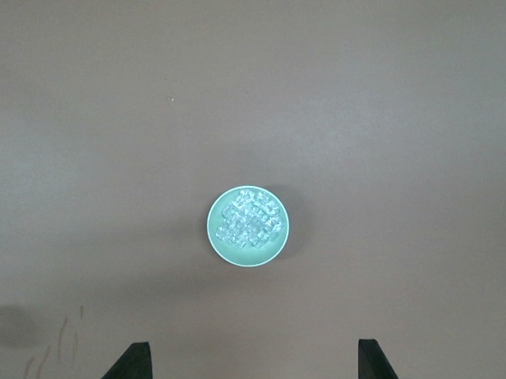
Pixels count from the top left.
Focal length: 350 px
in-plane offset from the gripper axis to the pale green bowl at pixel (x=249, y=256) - 35 mm to the left; 55 mm down
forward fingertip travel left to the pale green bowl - 439 mm
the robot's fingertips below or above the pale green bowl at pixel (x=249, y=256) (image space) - below
